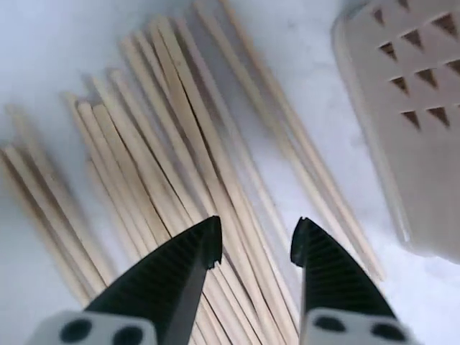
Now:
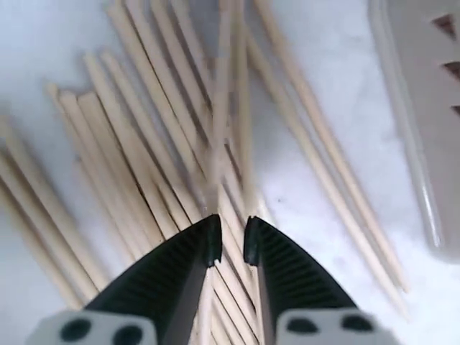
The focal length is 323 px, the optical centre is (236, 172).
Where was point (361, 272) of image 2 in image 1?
hidden
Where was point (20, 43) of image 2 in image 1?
[41, 59]
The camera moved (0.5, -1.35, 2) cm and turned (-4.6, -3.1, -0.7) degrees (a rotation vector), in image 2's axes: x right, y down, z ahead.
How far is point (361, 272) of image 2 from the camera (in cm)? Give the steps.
In image 1: hidden, so can't triangulate
Depth by eye ≈ 16.5 cm
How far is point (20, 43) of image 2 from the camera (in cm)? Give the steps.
In image 1: (41, 59)
Lens distortion: small
Without the rotation = (41, 59) rotated by (4.6, 3.1, 0.7) degrees = (60, 31)
Shift in x = 60 - 20 = 40 px
Pixels from centre = 60 - 236 = -176 px
Depth = (focal length * move right - pixels from centre * move ahead) / shift = (323 * 0.5 - (-176) * 2) / 40 = (161.5 - (-352)) / 40 = 513.5 / 40 = 12.8 cm
